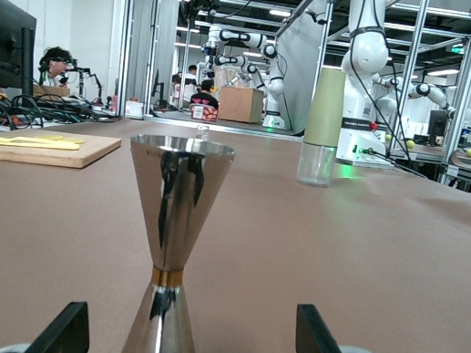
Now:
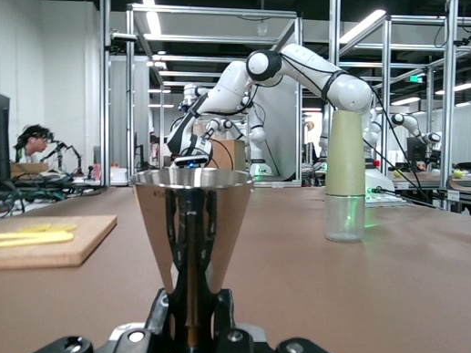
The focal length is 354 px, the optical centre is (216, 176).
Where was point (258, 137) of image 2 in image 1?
[276, 89]
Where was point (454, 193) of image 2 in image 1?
[453, 169]
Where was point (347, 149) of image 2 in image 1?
[328, 103]
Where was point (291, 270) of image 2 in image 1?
[252, 195]
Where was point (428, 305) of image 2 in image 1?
[344, 229]
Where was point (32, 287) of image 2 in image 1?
[42, 176]
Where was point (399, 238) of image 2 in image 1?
[362, 189]
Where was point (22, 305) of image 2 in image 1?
[33, 184]
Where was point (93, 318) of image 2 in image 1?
[83, 199]
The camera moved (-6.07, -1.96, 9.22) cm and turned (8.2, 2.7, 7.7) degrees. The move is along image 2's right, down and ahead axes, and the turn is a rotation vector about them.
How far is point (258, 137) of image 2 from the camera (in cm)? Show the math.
In image 1: (276, 89)
Lens distortion: small
With the camera's turn undone = (276, 89) rotated by (-8.2, -2.7, -7.7) degrees = (249, 136)
Shift in x = 249 − 258 = -9 px, too small to triangulate
Depth ≈ 308.1 cm
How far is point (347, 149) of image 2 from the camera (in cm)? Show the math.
In image 1: (328, 103)
Lens distortion: small
With the camera's turn undone = (328, 103) rotated by (-8.2, -2.7, -7.7) degrees = (301, 142)
Shift in x = 301 − 347 = -46 px
Pixels from centre = 301 − 216 = 85 px
Depth = (focal length × move right − pixels from centre × move ahead) ÷ shift = (354 × (-6.07) − 85 × 9.22) ÷ (-46) = (-2148.78 − 783.7) ÷ (-46) = -2932.48 ÷ (-46) = 63.7 cm
